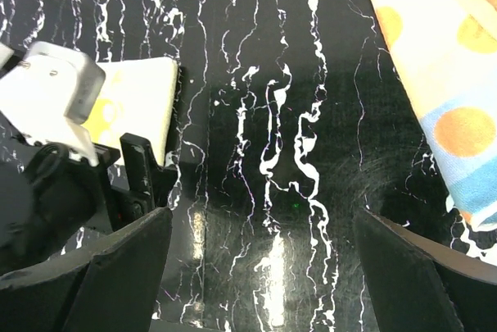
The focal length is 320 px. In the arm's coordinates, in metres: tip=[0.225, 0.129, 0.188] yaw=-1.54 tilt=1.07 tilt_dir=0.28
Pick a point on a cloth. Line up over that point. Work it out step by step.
Cloth: pixel (452, 28)
Where the gripper would land: (340, 218)
Gap right in the image: about 0.107 m
Gap up in the image: about 0.161 m
Image right, in the arm's axes = (cos(yaw), sin(yaw)) = (cos(-1.54), sin(-1.54)) = (0.031, -1.000)
Image up, in the arm's axes = (-sin(yaw), cos(yaw)) = (1.000, 0.031)
Move = gap right * image right + gap up * image up = 0.107 * (0.031, -1.000) + 0.161 * (1.000, 0.031) = (0.164, -0.102) m
Goal = tip + move = (0.225, 0.129) + (0.164, -0.102) = (0.389, 0.027) m
Length of the move = sqrt(0.164^2 + (-0.102)^2) = 0.193 m
Lined up already (within 0.02 m)? 0.193 >= 0.02, so no
